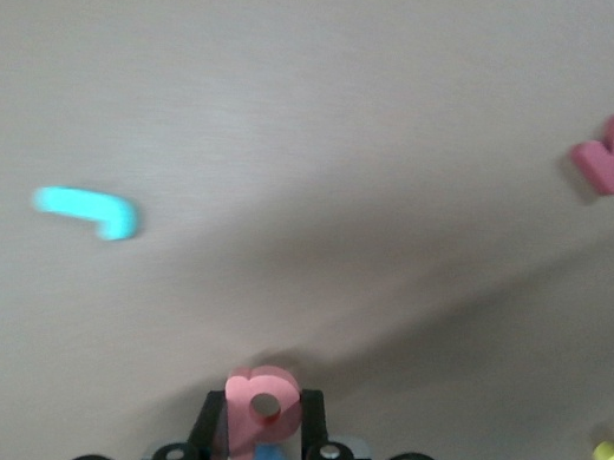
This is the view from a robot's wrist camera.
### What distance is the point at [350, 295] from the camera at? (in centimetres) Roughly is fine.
The estimated depth of the point at [350, 295] from the camera is 18 cm.

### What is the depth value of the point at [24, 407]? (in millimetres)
The camera sees the point at [24, 407] at a depth of 175 mm.

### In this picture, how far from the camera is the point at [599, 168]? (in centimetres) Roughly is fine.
The point at [599, 168] is at a depth of 17 cm.

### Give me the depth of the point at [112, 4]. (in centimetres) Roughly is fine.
Looking through the camera, the point at [112, 4] is about 16 cm away.

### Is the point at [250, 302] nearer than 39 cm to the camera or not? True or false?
true

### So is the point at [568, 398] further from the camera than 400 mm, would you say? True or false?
false

